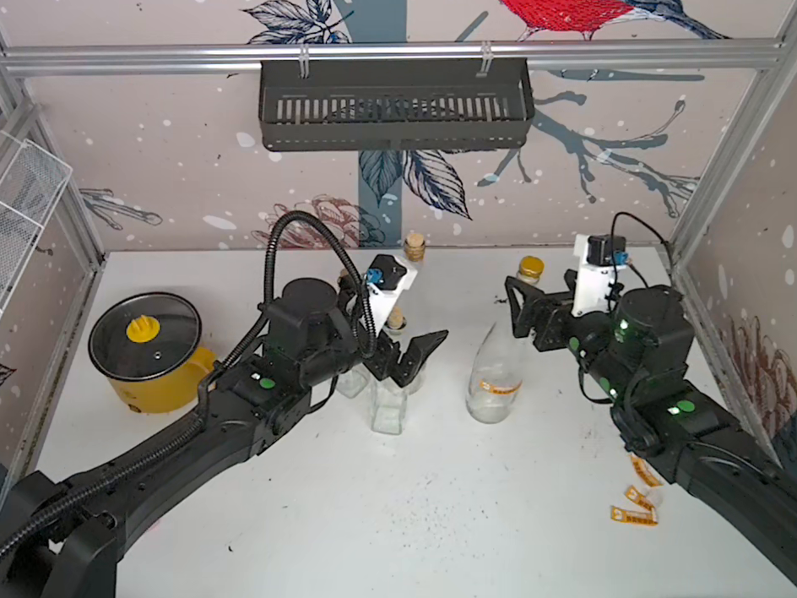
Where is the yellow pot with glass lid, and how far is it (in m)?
(149, 350), 0.924 m
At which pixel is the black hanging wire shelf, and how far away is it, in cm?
(300, 111), 94.9 cm
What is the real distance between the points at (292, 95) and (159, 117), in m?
0.258
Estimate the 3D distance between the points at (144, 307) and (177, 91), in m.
0.364
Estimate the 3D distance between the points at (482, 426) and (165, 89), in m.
0.757
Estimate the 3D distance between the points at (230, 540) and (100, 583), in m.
0.465
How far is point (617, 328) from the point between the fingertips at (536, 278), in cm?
19.3
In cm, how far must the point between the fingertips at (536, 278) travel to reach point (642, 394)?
22.5
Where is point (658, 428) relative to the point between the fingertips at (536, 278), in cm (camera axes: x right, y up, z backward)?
5.1, -14.8, 21.2
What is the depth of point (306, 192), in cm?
117.4
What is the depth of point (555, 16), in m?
0.931
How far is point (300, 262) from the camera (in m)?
1.260
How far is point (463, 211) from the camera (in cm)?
122.1
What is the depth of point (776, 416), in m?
0.991
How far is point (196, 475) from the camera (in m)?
0.525
